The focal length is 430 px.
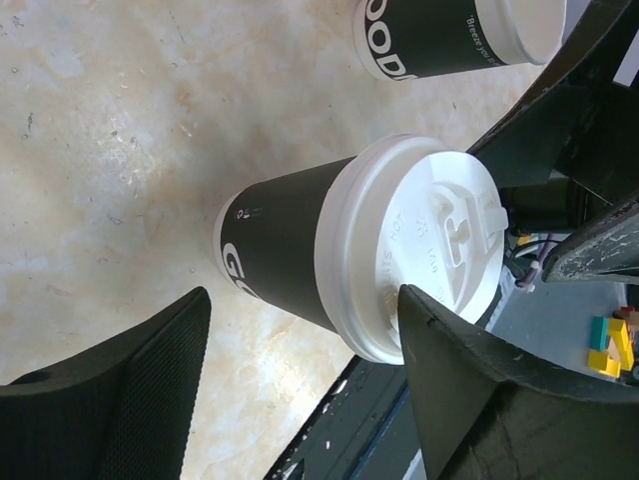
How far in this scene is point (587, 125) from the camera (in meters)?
0.21

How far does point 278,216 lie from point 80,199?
90mm

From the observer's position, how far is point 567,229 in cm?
42.6

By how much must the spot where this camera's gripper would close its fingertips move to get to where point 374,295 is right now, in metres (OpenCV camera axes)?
(0.023, -0.001, -0.008)

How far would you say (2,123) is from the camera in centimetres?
16.6

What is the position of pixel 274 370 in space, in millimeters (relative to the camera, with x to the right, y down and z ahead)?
(-28, 81, 266)

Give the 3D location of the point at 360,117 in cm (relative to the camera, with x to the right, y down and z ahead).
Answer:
(2.9, -8.7, 31.0)

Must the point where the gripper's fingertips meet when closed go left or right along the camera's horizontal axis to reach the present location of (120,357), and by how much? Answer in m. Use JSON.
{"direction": "left", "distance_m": 0.034}

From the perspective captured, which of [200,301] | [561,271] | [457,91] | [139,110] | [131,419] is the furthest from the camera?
[457,91]

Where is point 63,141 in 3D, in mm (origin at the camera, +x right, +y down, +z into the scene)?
(-111, -43, 181)

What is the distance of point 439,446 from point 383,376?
241mm

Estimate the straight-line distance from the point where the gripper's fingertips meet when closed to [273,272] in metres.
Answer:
0.03

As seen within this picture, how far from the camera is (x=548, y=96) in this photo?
19.5 centimetres

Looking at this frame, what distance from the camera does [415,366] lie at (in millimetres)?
127

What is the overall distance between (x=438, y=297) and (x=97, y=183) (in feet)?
0.51

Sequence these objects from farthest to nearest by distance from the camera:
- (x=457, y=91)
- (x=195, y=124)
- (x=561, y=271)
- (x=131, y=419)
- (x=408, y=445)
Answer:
(x=457, y=91) > (x=408, y=445) > (x=195, y=124) > (x=561, y=271) > (x=131, y=419)

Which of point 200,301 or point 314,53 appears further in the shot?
point 314,53

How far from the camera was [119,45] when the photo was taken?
0.20 m

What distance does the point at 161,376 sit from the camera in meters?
0.10

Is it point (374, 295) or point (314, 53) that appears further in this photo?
point (314, 53)

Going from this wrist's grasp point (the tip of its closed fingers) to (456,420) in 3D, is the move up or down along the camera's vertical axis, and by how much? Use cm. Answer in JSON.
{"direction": "down", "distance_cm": 1.9}

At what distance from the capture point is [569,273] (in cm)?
15.8

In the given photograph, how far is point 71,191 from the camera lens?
0.18 meters

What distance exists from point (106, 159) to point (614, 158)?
0.783 feet

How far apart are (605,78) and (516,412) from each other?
0.19 meters

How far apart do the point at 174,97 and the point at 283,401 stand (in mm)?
190

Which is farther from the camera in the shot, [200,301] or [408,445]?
[408,445]
